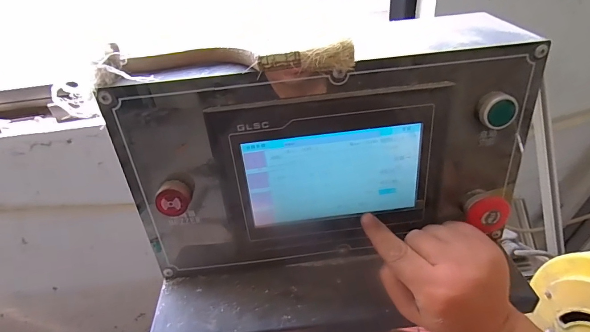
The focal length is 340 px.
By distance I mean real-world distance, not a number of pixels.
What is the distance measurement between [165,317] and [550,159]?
0.794 metres

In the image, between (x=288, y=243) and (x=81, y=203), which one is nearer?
(x=288, y=243)

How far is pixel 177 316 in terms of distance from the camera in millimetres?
325

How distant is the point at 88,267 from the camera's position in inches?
39.30

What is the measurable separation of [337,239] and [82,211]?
0.806 meters

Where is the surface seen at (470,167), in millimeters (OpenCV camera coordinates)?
(164, 1, 318)

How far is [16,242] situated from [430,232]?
1.064 metres

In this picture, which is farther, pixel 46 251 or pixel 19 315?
pixel 19 315

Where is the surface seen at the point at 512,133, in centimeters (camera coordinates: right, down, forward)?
(19.3, -2.9, 30.4)

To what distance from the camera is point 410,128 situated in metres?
0.291

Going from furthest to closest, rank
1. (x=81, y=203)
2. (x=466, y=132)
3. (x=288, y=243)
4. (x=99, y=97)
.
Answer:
1. (x=81, y=203)
2. (x=288, y=243)
3. (x=466, y=132)
4. (x=99, y=97)

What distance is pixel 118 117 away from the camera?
10.78 inches

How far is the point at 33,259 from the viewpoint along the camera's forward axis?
958mm

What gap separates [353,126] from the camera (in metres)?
0.286

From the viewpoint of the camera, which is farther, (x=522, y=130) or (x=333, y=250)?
(x=333, y=250)

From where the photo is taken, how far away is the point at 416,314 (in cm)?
27.2

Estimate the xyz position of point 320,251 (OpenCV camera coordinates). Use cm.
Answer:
(2.7, 8.8, 35.5)

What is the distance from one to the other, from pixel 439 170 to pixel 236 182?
7.22 inches

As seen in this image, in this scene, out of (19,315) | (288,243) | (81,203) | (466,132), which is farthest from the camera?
(19,315)

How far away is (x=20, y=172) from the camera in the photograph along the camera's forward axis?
2.518 feet

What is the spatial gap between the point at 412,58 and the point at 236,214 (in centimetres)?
20.0

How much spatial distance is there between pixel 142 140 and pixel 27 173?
2.222 feet

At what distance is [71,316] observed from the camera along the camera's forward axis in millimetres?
1148
